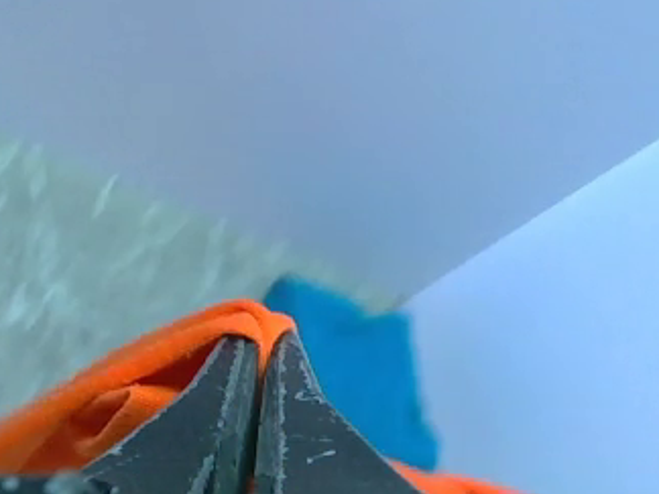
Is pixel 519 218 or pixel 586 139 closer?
pixel 586 139

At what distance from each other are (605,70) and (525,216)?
25.2 centimetres

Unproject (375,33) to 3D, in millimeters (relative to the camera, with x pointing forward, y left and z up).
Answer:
(768, -44, 205)

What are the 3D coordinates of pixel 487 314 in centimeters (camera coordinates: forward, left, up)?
(108.0, -21.1, -9.0)

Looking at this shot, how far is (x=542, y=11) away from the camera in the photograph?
79.0cm

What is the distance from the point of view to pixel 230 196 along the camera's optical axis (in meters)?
0.915

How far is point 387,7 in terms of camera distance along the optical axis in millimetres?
747

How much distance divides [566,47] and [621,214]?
25.5cm

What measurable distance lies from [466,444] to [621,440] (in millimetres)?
205

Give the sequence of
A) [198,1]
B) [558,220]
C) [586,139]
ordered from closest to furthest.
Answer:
1. [198,1]
2. [586,139]
3. [558,220]

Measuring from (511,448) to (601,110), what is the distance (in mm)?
421

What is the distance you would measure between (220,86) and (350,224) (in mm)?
293

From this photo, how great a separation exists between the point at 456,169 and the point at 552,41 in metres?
0.197

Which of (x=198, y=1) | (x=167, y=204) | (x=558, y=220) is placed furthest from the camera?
(x=558, y=220)

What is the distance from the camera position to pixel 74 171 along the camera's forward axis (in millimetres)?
811

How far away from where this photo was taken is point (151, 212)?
0.869m

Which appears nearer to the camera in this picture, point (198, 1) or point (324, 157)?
point (198, 1)

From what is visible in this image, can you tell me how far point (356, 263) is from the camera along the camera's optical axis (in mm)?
1083

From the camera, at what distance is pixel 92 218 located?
2.610ft

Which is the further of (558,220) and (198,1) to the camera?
(558,220)

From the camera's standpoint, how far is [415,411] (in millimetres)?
987

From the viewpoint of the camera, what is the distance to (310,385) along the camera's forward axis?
113 mm

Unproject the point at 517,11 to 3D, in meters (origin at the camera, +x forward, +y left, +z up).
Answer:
(0.783, -0.183, 0.230)
